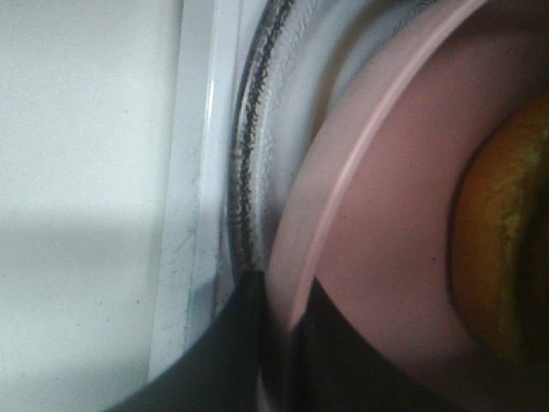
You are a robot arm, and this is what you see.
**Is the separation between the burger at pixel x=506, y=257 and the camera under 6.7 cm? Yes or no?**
No

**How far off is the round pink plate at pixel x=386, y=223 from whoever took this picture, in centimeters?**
13.3 cm

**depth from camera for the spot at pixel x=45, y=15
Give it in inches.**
5.7 in

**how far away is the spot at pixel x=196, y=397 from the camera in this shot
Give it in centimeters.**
6.2 cm

